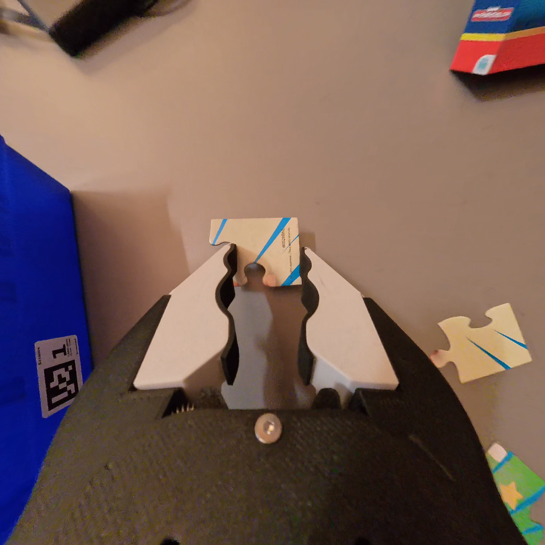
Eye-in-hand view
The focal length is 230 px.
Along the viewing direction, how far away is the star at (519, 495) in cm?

15.6 cm, roughly.

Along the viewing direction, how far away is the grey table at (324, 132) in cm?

19.1 cm, roughly.

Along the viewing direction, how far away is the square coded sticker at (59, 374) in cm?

13.3 cm, roughly.

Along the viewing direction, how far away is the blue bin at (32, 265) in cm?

13.1 cm, roughly.

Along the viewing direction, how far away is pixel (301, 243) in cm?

17.9 cm, roughly.

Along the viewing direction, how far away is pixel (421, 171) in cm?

18.8 cm, roughly.

